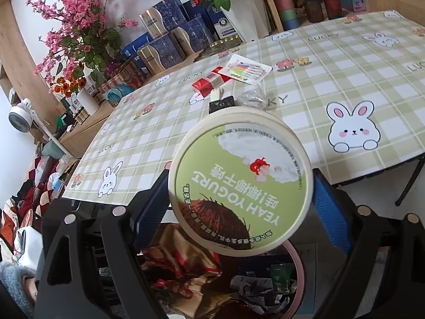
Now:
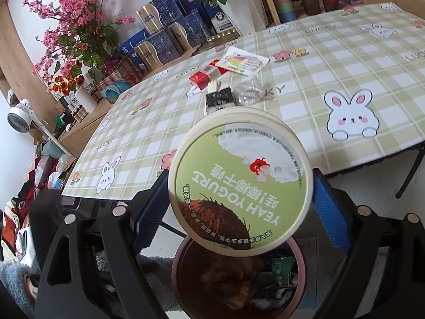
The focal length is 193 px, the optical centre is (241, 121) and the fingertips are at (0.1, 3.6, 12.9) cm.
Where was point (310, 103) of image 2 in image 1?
[313, 114]
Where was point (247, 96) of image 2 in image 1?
[250, 105]
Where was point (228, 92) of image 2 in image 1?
[231, 101]
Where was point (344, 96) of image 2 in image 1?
[346, 107]
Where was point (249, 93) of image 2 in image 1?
[252, 102]
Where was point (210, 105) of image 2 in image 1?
[212, 112]
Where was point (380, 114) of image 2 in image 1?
[381, 126]
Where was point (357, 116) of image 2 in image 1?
[358, 128]
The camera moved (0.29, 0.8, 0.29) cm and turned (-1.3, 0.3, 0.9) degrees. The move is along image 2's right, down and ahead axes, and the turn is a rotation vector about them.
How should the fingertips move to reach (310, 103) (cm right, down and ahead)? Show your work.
In image 1: (313, 114)
Lens distortion: small
Without the rotation = (313, 114) rotated by (1.3, -0.3, -0.9) degrees = (312, 109)
Disparity in y = 109 − 103 = 6 px, too small to triangulate
Depth by eye ≈ 26.6 cm
Right of the camera ≈ 10.0 cm
Down from the camera ≈ -2.6 cm
Offset = (right, down, depth) − fingertips = (10.0, -2.6, 26.6) − (0.1, 3.6, 12.9) = (9.9, -6.2, 13.7) cm
Is that point where the fingertips would close? no
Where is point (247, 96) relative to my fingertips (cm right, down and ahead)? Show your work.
In image 1: (250, 105)
Lens distortion: small
Without the rotation = (250, 105) rotated by (1.3, -0.3, -0.9) degrees = (249, 100)
Disparity in y = 100 − 96 = 4 px, too small to triangulate
Depth by eye ≈ 32.5 cm
Right of the camera = (x − centre x) × depth / focal length = (247 − 241) × 32.5 / 193 = 1.0 cm
Down from the camera = (y − centre y) × depth / focal length = (96 − 121) × 32.5 / 193 = -4.2 cm
Offset = (right, down, depth) − fingertips = (1.0, -4.2, 32.5) − (0.1, 3.6, 12.9) = (0.9, -7.8, 19.6) cm
Is that point where the fingertips would close? no
